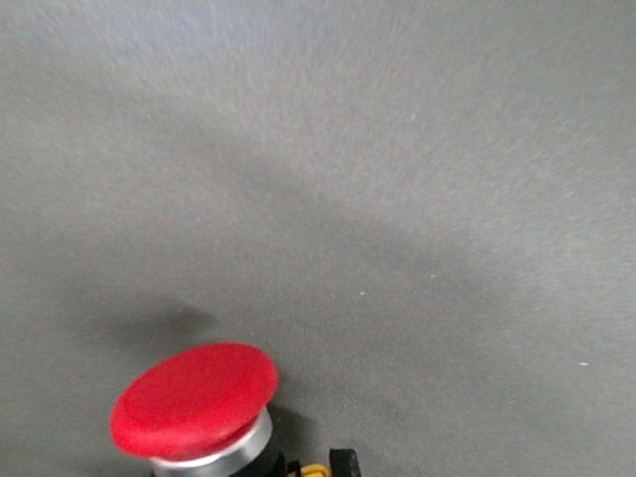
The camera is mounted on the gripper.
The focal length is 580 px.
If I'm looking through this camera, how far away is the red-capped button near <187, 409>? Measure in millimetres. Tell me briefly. The red-capped button near <187, 409> has a depth from the camera of 126 mm.
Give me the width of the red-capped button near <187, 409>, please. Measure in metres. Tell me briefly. The breadth of the red-capped button near <187, 409> is about 0.039 m.
